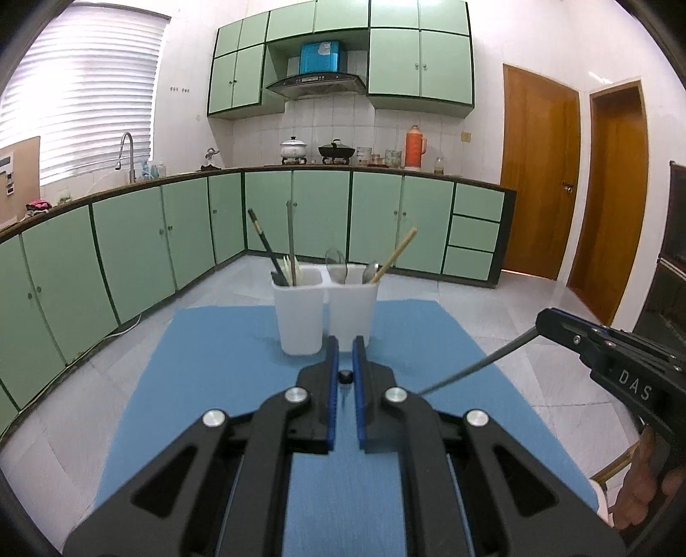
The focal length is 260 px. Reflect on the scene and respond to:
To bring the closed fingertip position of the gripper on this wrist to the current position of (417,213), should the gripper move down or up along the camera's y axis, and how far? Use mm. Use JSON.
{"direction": "up", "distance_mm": 512}

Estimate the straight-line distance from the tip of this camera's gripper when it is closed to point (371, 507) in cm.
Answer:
19.1

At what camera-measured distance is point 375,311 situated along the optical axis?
0.525 meters

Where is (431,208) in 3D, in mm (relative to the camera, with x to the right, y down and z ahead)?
(594, -509, 1712)

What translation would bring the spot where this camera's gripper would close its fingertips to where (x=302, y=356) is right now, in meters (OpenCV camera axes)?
(-0.066, 0.082, 0.262)

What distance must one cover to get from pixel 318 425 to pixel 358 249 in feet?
6.379

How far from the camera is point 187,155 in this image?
1.848 metres

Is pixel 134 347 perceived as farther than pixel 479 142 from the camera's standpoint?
No

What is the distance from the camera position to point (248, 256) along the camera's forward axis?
2.232 m

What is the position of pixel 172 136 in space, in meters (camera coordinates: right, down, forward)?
(-1.460, -1.224, 1.612)

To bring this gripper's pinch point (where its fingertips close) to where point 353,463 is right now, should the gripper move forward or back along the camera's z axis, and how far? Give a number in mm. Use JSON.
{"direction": "forward", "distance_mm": 101}

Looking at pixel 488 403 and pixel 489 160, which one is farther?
pixel 489 160

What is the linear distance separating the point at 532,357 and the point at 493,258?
0.855 m

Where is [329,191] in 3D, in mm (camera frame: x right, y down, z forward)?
(-116, -659, 1858)

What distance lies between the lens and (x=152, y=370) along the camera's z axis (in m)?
0.315

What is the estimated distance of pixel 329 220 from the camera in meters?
1.953

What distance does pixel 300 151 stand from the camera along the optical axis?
201.0cm

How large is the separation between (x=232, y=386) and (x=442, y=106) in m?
2.139

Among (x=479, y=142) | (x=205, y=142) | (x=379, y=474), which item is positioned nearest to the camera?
(x=379, y=474)

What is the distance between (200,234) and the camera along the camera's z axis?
63.91 inches

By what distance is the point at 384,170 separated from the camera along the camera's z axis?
1691 mm

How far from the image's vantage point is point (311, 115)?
2125 millimetres

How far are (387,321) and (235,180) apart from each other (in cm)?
193.7

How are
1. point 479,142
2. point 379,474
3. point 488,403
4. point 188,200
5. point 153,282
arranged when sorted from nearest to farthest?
point 379,474
point 488,403
point 153,282
point 188,200
point 479,142

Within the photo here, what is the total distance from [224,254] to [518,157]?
267.9 cm

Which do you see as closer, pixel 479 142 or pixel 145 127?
pixel 145 127

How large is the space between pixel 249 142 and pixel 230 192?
0.906 metres
